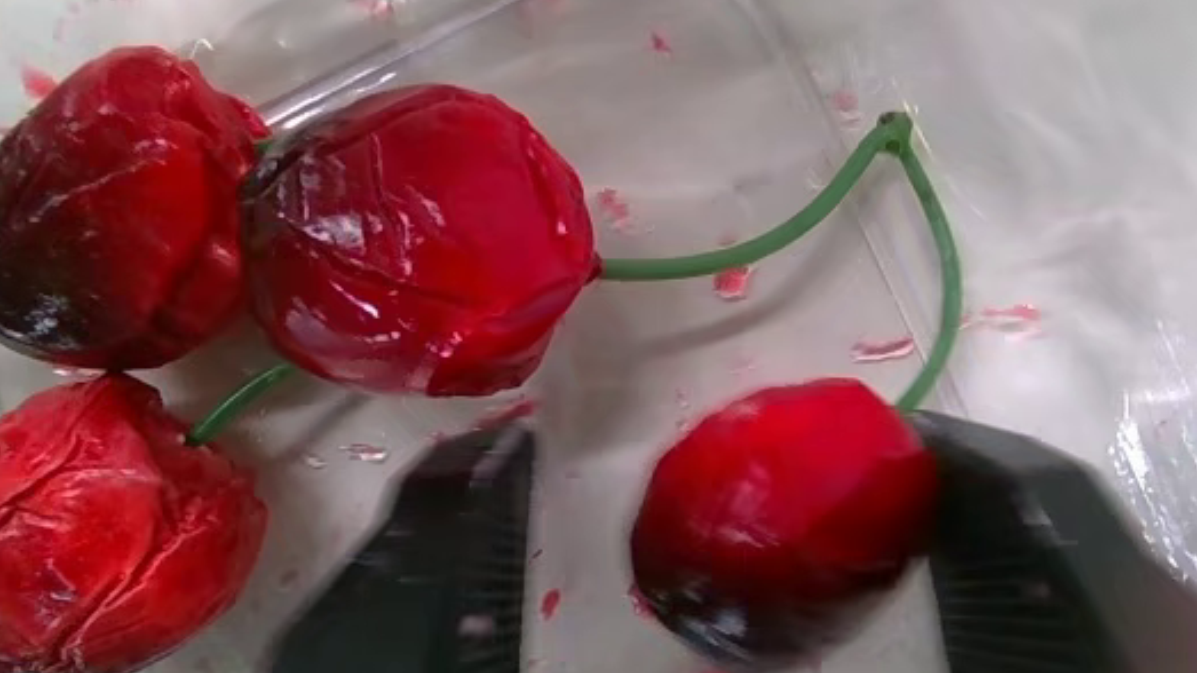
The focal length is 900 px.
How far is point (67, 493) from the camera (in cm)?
9.0
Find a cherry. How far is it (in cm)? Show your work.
Location: (788, 504)
Edges: (667, 628), (891, 405)
Size in the image = √((891 − 667)² + (628 − 405)²) = 316 px
Actual size ≈ 3.0 cm
Distance from the camera = focal length × actual size ÷ size in the image = 900 × 3.0 ÷ 316 = 8.5 cm
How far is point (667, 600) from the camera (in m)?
0.085
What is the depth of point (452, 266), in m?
0.083
